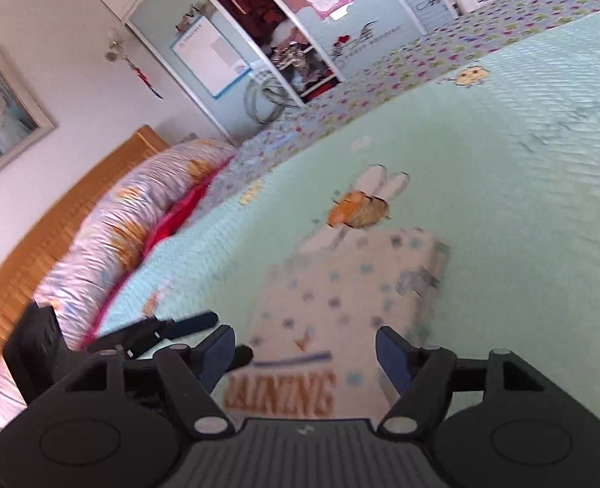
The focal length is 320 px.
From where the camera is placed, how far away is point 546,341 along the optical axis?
14.0 centimetres

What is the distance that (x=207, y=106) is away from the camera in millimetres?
2411

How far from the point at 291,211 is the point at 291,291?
9.40 inches

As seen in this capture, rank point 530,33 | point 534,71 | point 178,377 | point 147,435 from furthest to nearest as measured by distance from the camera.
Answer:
point 530,33 > point 534,71 > point 178,377 > point 147,435

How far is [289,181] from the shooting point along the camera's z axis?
0.673 meters

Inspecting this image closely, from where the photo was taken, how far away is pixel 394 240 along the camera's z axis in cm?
26.3

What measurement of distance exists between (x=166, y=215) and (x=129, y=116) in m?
1.126

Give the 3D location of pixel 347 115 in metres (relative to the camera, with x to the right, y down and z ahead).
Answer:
(0.126, -0.344, 0.806)

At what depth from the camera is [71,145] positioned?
4.784ft

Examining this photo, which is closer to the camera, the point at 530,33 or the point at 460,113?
the point at 460,113

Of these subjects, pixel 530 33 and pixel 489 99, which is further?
pixel 530 33

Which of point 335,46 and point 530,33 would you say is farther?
point 335,46

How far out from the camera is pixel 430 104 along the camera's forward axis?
19.64 inches

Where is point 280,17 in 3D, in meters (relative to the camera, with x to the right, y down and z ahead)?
(-0.161, -1.700, 1.980)

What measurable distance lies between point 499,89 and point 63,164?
1925mm

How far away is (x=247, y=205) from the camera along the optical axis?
75.5 cm

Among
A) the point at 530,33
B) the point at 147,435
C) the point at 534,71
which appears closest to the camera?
the point at 147,435

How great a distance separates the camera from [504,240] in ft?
0.700

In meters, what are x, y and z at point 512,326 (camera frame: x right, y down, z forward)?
(0.132, 0.051, 0.164)

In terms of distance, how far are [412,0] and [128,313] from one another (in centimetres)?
226.9

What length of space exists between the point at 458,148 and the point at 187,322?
0.359 meters

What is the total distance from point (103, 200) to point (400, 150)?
1.157m

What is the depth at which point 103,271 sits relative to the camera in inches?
36.99
